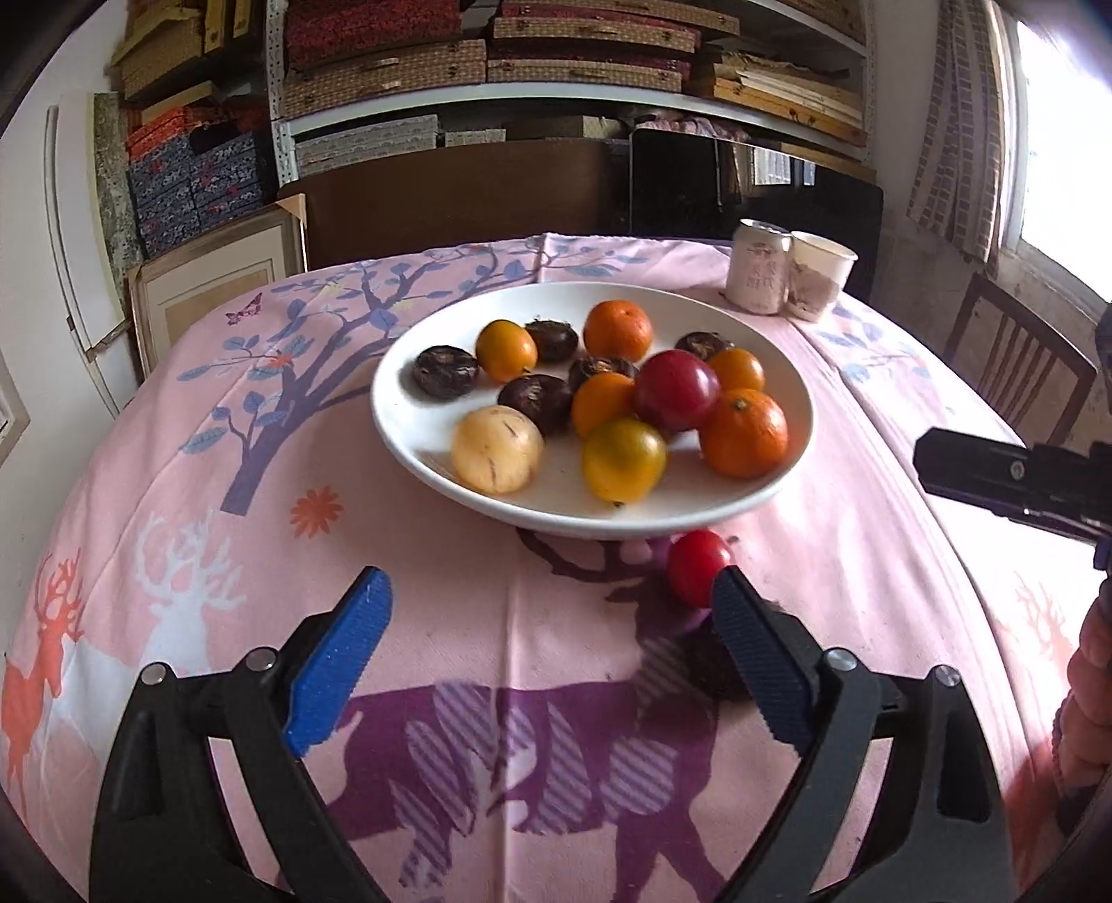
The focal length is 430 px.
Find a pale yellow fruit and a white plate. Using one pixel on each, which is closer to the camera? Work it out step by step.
Pale yellow fruit: pixel (495, 449), depth: about 17.7 cm
White plate: pixel (424, 438), depth: about 21.8 cm
Depths: 17.7 < 21.8
Closer to the camera: pale yellow fruit
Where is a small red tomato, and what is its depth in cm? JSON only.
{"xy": [697, 567], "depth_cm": 15.2}
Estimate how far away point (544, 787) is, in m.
0.11
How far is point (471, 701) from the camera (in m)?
0.13
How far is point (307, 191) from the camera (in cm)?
82.9
